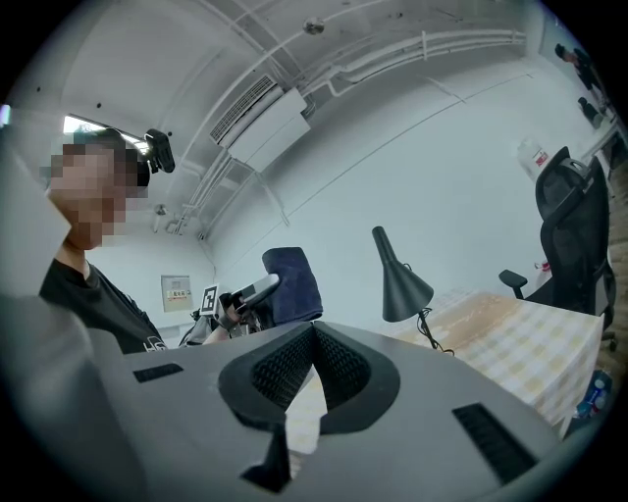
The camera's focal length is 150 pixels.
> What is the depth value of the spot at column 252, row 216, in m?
1.979
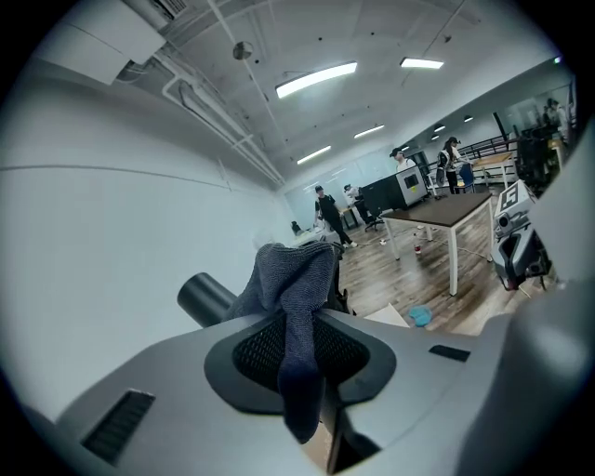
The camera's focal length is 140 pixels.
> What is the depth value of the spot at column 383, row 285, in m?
1.638
